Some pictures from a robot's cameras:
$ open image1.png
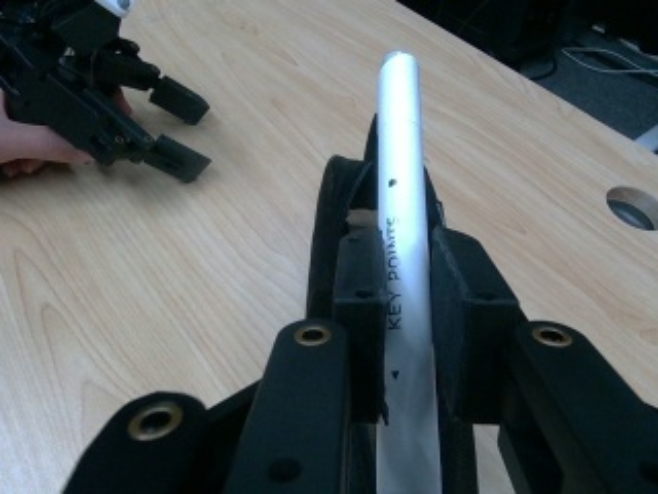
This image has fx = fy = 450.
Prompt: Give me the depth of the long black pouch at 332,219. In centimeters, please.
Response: 22.5 centimeters

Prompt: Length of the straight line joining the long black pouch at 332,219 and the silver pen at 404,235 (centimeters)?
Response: 11.5 centimeters

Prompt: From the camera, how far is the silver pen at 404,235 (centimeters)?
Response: 11.1 centimeters

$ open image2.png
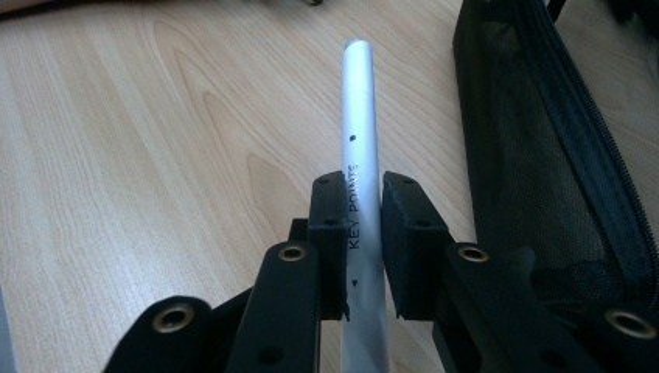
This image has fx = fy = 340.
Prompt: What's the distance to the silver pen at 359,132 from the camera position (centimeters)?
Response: 12.4 centimeters

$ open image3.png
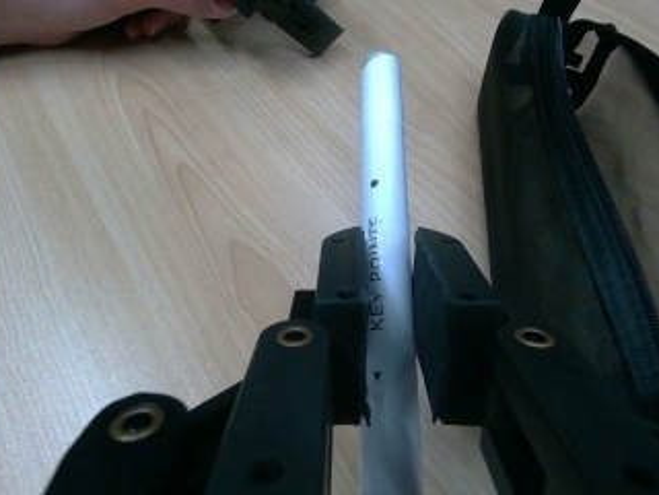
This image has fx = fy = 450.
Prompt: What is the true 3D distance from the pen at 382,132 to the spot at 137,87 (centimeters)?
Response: 20.2 centimeters

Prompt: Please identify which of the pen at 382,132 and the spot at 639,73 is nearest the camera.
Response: the pen at 382,132

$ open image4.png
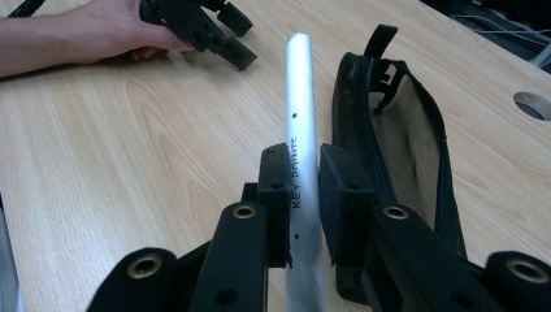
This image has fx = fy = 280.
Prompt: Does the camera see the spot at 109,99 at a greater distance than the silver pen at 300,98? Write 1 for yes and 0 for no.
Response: 1

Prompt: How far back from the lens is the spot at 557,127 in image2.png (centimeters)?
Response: 11.6 centimeters

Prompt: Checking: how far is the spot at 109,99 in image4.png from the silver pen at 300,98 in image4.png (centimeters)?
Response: 24.0 centimeters

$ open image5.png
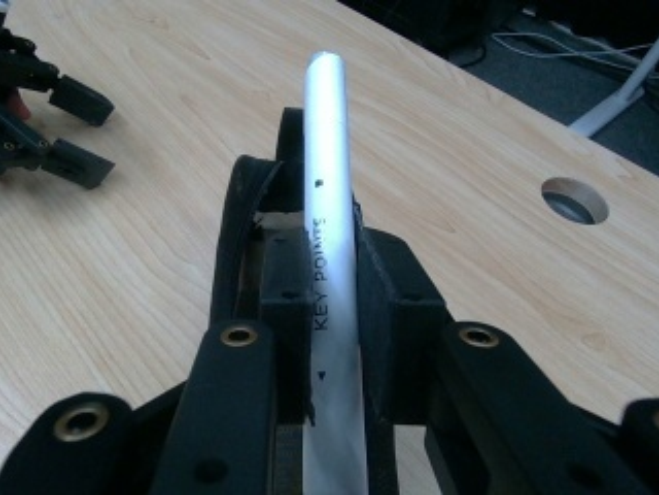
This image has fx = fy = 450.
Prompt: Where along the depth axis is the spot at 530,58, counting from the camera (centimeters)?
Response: 184.9 centimeters

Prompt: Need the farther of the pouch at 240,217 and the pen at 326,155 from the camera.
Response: the pouch

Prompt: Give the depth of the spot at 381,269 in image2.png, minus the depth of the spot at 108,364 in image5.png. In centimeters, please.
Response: -12.7 centimeters

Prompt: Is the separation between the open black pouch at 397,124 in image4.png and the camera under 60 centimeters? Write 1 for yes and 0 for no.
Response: 1

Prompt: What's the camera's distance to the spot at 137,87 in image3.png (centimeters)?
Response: 27.3 centimeters

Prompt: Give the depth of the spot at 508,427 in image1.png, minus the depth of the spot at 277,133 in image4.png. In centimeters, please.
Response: -20.3 centimeters

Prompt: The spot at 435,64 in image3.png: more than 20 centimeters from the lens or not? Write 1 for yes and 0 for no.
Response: 1

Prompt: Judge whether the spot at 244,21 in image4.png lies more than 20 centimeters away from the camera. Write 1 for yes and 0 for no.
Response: 1

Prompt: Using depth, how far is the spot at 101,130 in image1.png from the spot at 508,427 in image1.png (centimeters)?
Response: 27.6 centimeters

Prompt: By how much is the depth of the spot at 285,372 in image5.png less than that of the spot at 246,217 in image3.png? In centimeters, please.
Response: 14.3 centimeters

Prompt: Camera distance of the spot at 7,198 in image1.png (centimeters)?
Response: 31.9 centimeters

